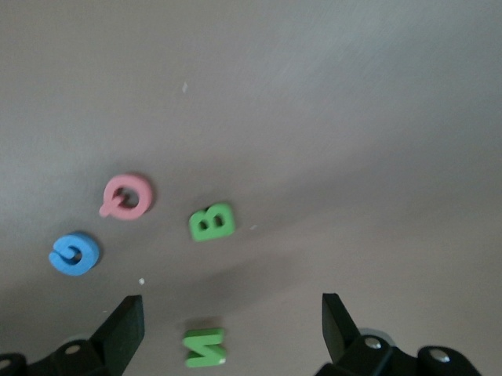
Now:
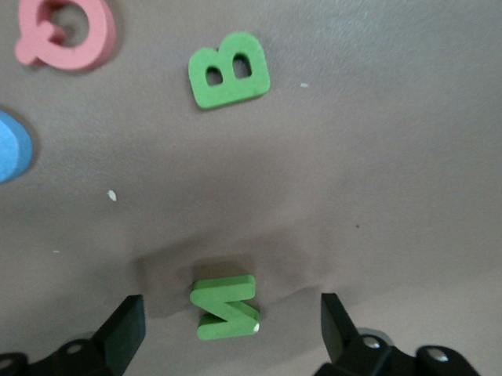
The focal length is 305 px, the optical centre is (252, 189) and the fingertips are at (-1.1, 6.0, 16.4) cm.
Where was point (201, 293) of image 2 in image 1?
[189, 339]
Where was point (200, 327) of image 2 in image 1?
[187, 360]
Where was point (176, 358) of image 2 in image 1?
out of view
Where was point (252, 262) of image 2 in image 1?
[222, 321]
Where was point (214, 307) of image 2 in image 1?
[197, 347]
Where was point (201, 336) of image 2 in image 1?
[188, 365]
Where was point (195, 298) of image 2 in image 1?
[186, 342]
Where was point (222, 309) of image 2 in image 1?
[202, 349]
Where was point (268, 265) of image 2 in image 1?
[231, 323]
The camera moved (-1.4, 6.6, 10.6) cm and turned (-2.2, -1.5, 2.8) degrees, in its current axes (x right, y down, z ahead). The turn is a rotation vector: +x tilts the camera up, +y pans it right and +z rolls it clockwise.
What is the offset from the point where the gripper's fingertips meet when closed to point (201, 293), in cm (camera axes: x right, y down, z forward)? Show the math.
In image 1: (189, 339)
Lens distortion: small, but the shift is too small to rely on once the turn is undone
Depth by eye ≈ 14.5 cm
Right of the camera = (x − centre x) × depth ÷ focal length = (201 − 252) × 14.5 ÷ 305 = -2.4 cm
Down from the camera = (y − centre y) × depth ÷ focal length = (293 − 189) × 14.5 ÷ 305 = 4.9 cm
Offset = (right, down, depth) − fingertips = (-2.4, 4.9, 14.5) − (-1.1, 6.0, 16.4) = (-1.3, -1.1, -1.9) cm
Is that point where the fingertips would close? maybe
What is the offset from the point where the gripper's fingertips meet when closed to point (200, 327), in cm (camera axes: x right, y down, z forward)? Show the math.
In image 1: (187, 360)
Lens distortion: small, but the shift is too small to rely on once the turn is undone
Depth by eye ≈ 15.0 cm
Right of the camera = (x − centre x) × depth ÷ focal length = (200 − 252) × 15.0 ÷ 305 = -2.6 cm
Down from the camera = (y − centre y) × depth ÷ focal length = (327 − 189) × 15.0 ÷ 305 = 6.8 cm
Offset = (right, down, depth) − fingertips = (-2.6, 6.8, 15.0) − (-1.1, 6.0, 16.4) = (-1.5, 0.8, -1.4) cm
Is that point where the fingertips would close? yes
